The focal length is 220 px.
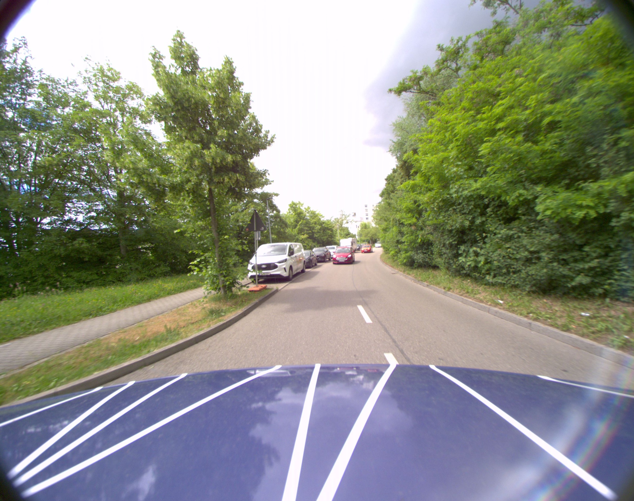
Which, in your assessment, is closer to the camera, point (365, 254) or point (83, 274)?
point (83, 274)

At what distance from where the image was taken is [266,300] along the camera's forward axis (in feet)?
23.4

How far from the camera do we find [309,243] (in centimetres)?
3652

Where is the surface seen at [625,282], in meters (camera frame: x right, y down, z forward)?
(4.79, 0.47, 3.47)

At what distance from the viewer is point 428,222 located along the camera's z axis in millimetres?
8132

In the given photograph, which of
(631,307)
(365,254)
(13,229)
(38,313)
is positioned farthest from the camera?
(365,254)

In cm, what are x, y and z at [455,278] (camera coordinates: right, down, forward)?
(468, 88, 762)

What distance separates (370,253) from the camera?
1555 inches

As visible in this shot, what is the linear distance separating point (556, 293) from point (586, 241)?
1.12 metres

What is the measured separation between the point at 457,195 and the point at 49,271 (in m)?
17.1

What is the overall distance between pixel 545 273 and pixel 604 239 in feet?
3.38

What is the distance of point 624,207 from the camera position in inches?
120

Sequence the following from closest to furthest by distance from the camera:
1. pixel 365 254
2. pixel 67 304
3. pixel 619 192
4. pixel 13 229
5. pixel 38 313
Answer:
1. pixel 619 192
2. pixel 38 313
3. pixel 67 304
4. pixel 13 229
5. pixel 365 254

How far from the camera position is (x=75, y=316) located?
5597 millimetres

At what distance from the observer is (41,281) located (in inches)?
396

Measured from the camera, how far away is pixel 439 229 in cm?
800

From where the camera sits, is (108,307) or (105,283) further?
(105,283)

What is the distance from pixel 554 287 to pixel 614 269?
31.7 inches

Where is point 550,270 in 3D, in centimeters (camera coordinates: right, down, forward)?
(454, 35, 435)

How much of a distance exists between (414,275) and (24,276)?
17.7 metres

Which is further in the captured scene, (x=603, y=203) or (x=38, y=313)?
(x=38, y=313)

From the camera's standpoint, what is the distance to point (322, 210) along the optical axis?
4742cm

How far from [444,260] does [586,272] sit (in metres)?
3.71
